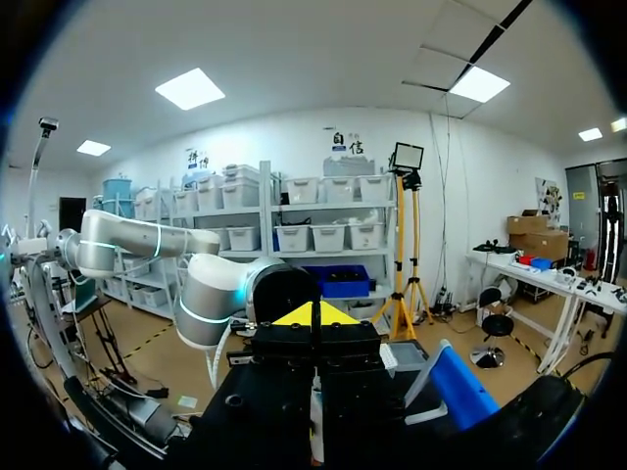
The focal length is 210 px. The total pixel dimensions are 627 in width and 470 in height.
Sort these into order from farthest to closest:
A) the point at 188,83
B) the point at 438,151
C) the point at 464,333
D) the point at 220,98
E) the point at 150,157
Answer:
the point at 150,157 > the point at 438,151 > the point at 220,98 > the point at 464,333 > the point at 188,83

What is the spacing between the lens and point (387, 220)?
2.117m

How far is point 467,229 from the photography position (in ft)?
7.285

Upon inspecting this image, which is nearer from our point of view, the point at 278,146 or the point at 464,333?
the point at 464,333

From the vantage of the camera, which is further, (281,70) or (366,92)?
(366,92)

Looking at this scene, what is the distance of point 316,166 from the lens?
7.595ft

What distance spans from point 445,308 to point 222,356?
258.3 cm

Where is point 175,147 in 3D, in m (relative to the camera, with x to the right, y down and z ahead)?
(-2.167, -1.241, 2.435)

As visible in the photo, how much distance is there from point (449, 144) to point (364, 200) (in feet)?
5.431

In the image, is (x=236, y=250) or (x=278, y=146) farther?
(x=278, y=146)

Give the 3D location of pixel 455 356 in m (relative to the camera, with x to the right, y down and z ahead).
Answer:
(0.228, 0.213, 0.236)

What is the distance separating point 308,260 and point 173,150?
103.05 inches

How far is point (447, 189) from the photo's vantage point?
7.283 ft

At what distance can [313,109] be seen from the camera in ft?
7.517

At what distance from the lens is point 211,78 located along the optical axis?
1.389 meters

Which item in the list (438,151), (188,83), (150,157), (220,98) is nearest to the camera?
(188,83)

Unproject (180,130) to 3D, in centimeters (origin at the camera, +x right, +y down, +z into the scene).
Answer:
(-201.8, -144.3, 230.2)

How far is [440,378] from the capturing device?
23.8 centimetres

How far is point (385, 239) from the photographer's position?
219.0 cm

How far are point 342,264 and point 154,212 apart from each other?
238.9cm

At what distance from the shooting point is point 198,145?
94.78 inches

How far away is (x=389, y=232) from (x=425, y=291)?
962 millimetres

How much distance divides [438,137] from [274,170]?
216.7 centimetres
